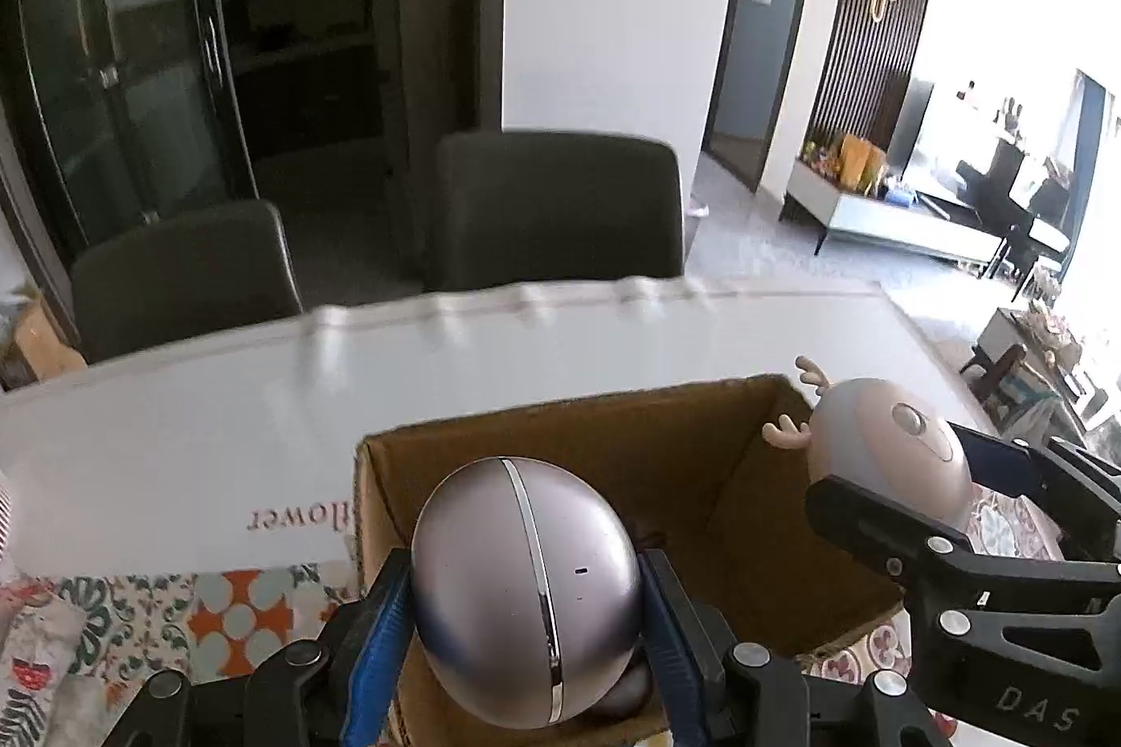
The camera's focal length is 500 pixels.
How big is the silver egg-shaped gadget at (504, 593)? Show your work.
True size ≈ 4.9 cm
Edge pixels: (413, 593), (640, 593)
Size in pixels = 640 - 413 = 227 px
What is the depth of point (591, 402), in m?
0.239
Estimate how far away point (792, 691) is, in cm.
6.1
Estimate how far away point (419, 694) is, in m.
0.219
